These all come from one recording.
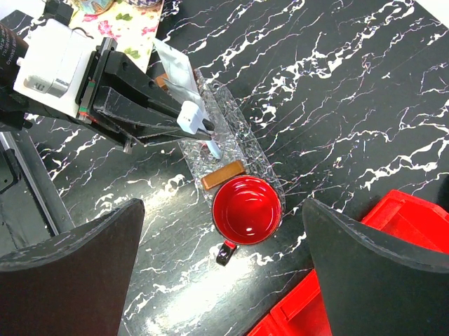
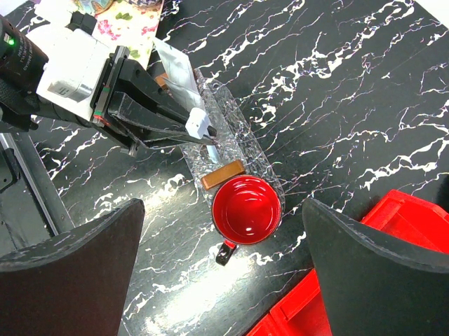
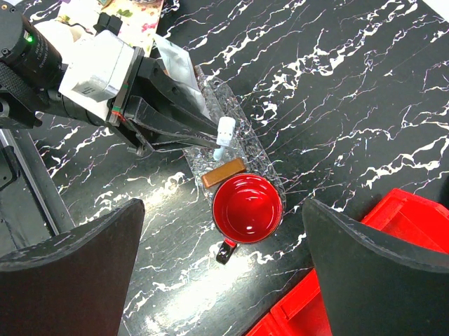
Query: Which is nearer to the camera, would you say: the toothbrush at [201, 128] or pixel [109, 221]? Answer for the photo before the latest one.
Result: Should be pixel [109, 221].
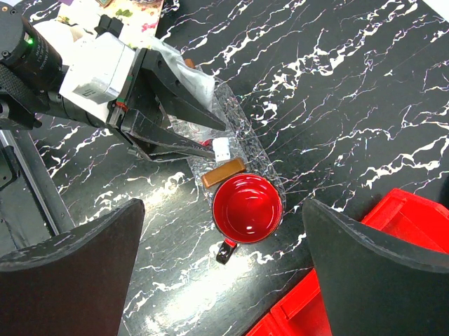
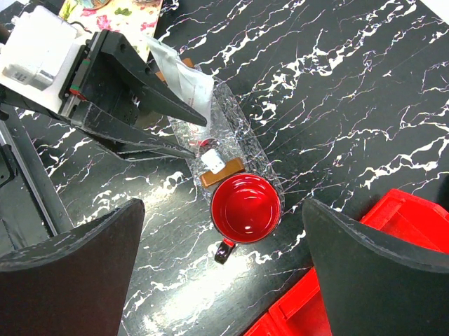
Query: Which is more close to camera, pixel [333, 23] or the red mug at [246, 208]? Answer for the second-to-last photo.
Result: It's the red mug at [246, 208].
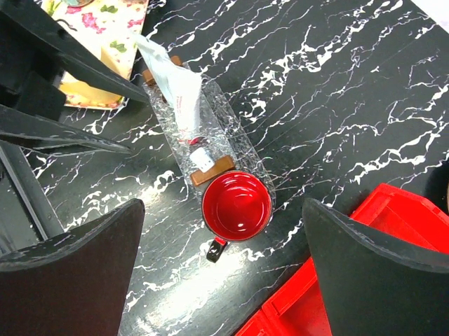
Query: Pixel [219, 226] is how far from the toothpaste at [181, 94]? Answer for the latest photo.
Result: Close to 173 mm.
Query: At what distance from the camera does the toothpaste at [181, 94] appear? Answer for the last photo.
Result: Approximately 314 mm.
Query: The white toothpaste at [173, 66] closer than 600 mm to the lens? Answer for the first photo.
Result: Yes
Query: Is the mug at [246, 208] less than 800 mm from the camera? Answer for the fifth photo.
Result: Yes
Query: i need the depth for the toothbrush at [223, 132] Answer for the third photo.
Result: The camera is 311 mm from the toothbrush at [223, 132].
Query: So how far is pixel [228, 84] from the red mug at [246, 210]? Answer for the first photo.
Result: Around 234 mm, point to point.
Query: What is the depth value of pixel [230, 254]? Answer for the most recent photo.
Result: Estimated at 414 mm.
